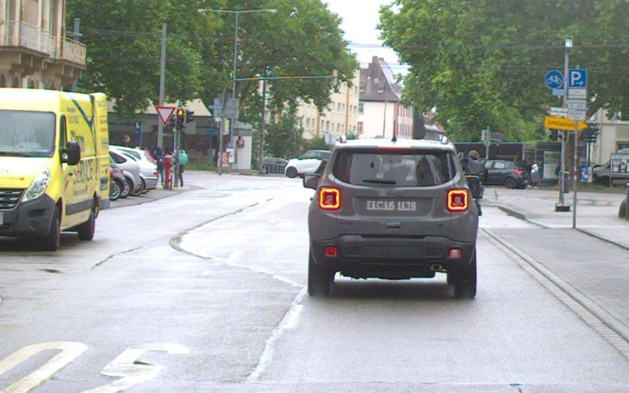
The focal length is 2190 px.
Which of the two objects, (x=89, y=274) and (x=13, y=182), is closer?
(x=89, y=274)

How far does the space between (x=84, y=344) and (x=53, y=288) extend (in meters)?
6.77

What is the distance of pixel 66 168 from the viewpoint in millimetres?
32354

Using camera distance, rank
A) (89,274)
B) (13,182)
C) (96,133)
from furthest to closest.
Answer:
(96,133) > (13,182) > (89,274)

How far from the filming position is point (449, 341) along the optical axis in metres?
18.0

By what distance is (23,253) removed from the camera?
31416 millimetres

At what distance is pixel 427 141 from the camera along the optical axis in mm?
22781

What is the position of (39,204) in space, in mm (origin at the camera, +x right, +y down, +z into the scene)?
(-3979, 109, 31986)

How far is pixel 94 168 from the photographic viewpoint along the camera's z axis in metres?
34.3

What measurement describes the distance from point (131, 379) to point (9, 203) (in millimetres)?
17305

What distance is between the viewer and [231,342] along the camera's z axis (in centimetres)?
1768

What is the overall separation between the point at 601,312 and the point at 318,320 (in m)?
3.19

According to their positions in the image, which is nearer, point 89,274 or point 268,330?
point 268,330

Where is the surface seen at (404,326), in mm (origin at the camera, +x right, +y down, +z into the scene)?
(792, 1138, 19307)

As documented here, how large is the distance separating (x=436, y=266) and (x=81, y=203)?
1181cm

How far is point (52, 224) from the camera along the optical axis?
32.1m

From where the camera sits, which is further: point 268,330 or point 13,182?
point 13,182

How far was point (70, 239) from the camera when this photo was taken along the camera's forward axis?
3220 cm

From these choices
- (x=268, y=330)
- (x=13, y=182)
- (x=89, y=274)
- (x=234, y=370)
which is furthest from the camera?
(x=13, y=182)

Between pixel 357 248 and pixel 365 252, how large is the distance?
104 mm

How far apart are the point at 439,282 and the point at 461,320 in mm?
2716

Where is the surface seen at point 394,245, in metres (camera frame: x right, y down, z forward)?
(0.81, 0.49, 22.16)

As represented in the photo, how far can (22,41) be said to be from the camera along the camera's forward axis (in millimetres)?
77245
